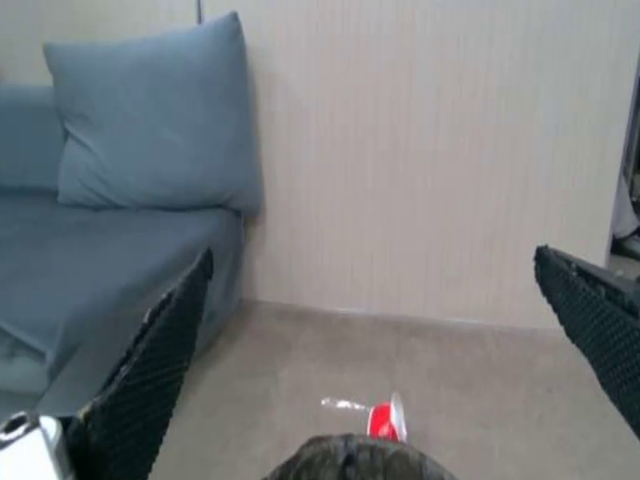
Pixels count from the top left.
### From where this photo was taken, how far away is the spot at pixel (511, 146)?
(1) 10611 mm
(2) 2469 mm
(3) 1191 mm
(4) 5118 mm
(3) 1191 mm

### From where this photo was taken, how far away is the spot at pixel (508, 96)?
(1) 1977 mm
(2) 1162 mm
(2) 1162 mm

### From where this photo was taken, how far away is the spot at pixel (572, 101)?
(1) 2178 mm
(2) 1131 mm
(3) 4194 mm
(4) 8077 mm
(2) 1131 mm

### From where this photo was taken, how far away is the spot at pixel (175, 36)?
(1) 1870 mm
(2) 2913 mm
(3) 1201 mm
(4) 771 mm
(3) 1201 mm

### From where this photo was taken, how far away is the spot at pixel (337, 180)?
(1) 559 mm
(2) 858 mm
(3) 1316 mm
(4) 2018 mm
(3) 1316 mm

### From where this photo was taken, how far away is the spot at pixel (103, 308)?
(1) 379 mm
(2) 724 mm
(2) 724 mm

